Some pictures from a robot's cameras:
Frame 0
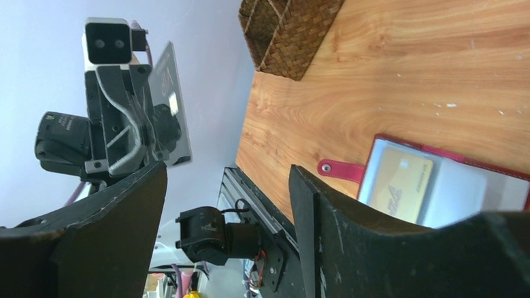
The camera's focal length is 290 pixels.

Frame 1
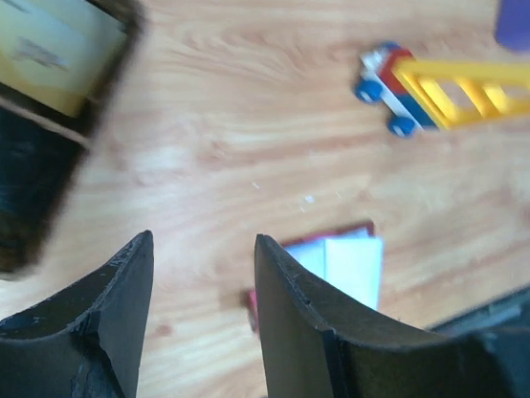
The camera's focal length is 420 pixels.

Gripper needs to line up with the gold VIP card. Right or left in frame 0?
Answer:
right
